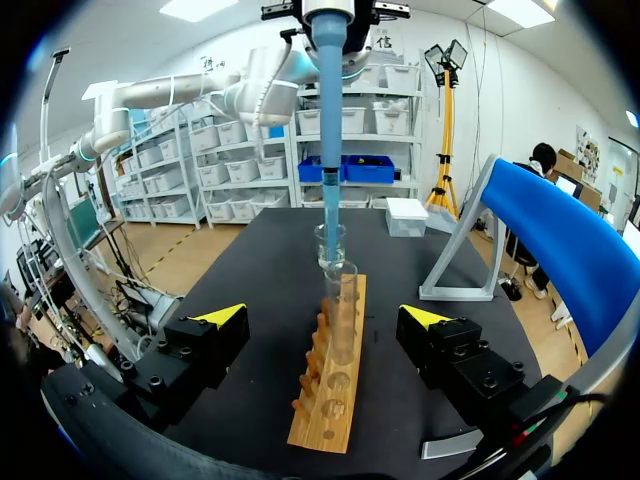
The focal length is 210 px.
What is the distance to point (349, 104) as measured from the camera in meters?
1.825

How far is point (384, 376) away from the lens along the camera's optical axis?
9.21 inches

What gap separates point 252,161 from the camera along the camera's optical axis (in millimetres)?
1979

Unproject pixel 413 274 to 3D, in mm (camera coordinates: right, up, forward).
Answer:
(191, -87, 418)

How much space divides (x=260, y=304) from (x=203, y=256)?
1.850 metres

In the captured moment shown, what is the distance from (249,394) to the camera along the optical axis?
0.698ft

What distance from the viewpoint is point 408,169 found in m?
2.164

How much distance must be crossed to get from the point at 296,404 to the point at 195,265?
1980 millimetres

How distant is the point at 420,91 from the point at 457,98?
29.15 inches

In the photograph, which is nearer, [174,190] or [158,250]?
[158,250]

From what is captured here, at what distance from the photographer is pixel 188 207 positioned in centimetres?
263.8

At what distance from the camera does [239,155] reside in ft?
7.610

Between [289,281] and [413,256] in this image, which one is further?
[413,256]

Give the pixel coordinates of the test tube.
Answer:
(345, 311)

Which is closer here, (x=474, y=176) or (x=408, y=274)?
(x=408, y=274)

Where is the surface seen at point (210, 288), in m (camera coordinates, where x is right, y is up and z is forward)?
(-0.249, -0.120, 0.403)

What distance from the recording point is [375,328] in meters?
0.312

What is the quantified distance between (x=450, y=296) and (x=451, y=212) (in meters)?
1.505
